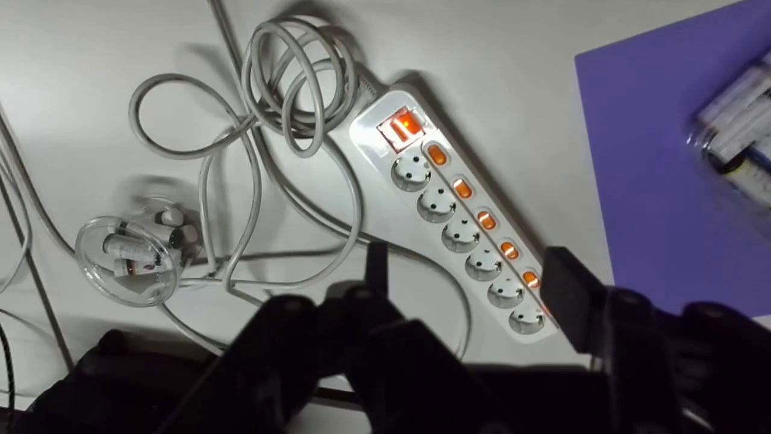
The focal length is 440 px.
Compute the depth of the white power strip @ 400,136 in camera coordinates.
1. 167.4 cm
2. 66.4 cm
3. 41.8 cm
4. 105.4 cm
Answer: 3
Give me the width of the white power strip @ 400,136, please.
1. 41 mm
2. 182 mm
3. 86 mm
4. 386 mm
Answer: 3
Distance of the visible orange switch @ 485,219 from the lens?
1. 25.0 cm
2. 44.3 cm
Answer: 2
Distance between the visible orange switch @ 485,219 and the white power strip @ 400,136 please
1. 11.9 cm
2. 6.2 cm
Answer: 1
